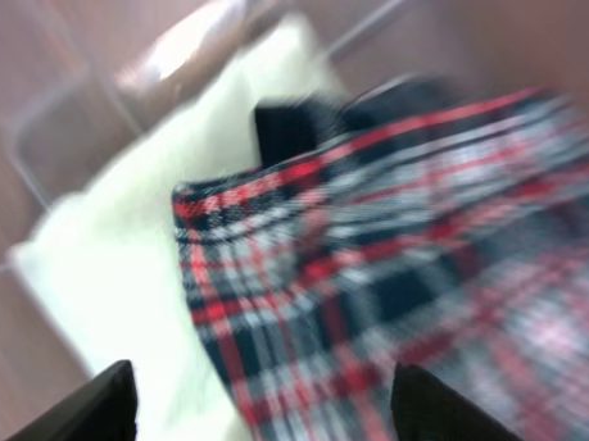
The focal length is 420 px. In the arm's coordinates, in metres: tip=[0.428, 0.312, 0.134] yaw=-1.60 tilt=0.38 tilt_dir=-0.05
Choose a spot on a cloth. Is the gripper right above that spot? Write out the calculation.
Cloth: pixel (96, 258)
Going straight down, the gripper lands at: (274, 278)
Gap right in the picture ≈ -0.064 m
Gap up in the picture ≈ 0.021 m
Picture right, in the arm's axes = (cos(yaw), sin(yaw)) = (cos(-1.60), sin(-1.60)) = (-0.029, -1.000)
Picture up, in the arm's axes = (-sin(yaw), cos(yaw)) = (1.000, -0.029)
Move = gap right × picture right + gap up × picture up = -0.064 × (-0.029, -1.000) + 0.021 × (1.000, -0.029) = (0.023, 0.063) m
Target = tip + move = (0.428, 0.312) + (0.023, 0.063) = (0.451, 0.375) m
Length of the move = √(0.023² + 0.063²) = 0.067 m
Lined up (within 0.02 m)? 0.067 ≥ 0.02, so no
